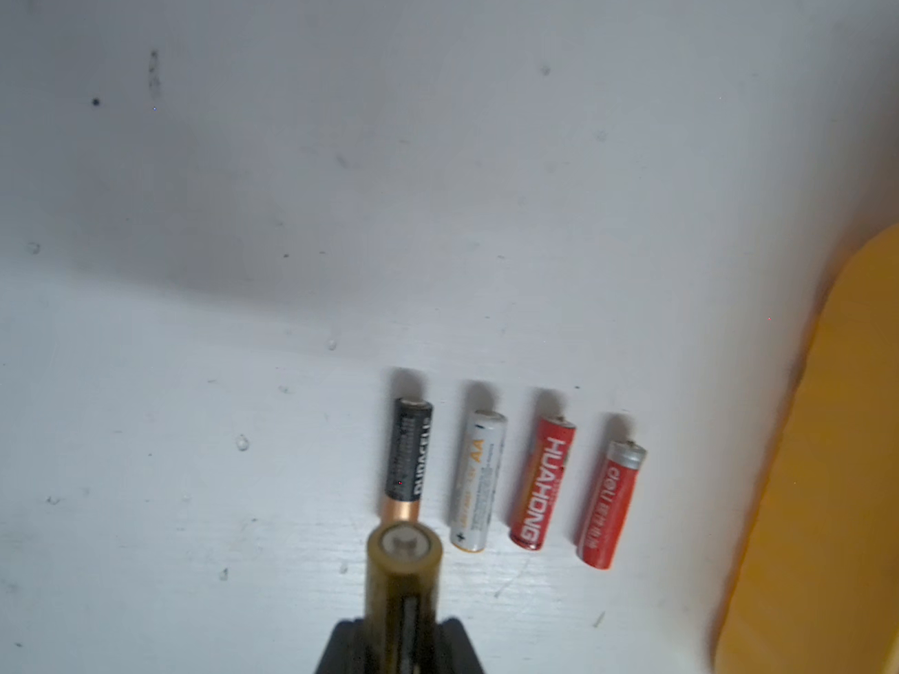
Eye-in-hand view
the box seen at x=891, y=471 forward offset from fingertips along the tool axis = 0.063 m
the box seen at x=891, y=471 horizontal offset from tool tip = 0.165 m to the right
the gold battery seen at x=403, y=593 vertical offset from gripper line, tool frame = 0.022 m up
